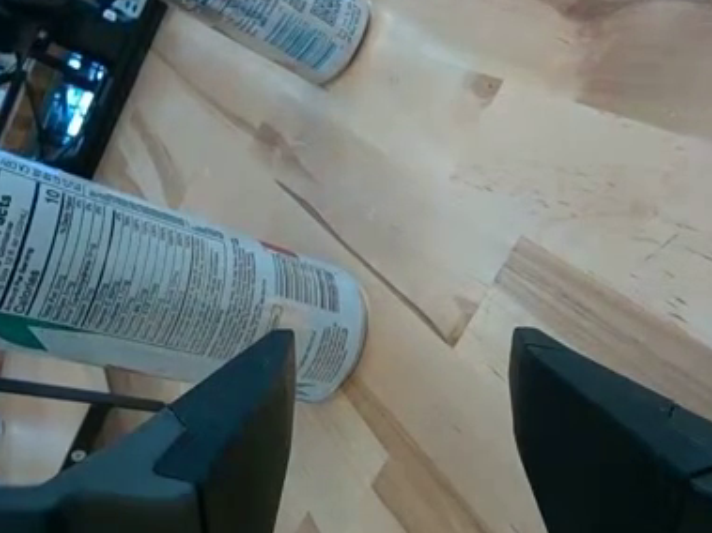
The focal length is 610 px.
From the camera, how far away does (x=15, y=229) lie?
0.533 ft

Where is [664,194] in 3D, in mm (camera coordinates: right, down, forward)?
(83, -20, 165)

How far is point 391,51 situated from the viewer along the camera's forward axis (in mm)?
285

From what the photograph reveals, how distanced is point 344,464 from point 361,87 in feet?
0.576

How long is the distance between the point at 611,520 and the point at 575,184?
0.133 metres

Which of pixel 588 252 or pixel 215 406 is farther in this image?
pixel 588 252

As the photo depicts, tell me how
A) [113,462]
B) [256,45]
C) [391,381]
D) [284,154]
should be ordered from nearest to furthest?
[113,462], [391,381], [256,45], [284,154]

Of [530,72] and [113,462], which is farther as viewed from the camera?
[530,72]

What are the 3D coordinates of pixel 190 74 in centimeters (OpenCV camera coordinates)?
(-14.0, -16.3, 51.5)

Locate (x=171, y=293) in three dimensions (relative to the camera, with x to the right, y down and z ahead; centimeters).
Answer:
(-5.7, 0.8, 19.0)

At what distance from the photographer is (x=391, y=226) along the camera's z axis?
0.824 ft

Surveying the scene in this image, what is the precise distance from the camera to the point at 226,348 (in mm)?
205

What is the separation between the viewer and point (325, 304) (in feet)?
0.742

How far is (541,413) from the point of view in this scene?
9.0 cm

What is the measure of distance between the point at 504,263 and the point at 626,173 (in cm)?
4.7

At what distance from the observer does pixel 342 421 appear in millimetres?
241

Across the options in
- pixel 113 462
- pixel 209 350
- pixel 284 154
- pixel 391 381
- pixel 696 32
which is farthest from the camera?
pixel 284 154

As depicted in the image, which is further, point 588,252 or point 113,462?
point 588,252

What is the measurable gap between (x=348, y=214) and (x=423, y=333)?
7.9cm

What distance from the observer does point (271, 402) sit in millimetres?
86

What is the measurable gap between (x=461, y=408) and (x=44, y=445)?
1.000 feet

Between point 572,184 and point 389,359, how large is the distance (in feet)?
0.300

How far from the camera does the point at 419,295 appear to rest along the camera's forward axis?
22.7 centimetres
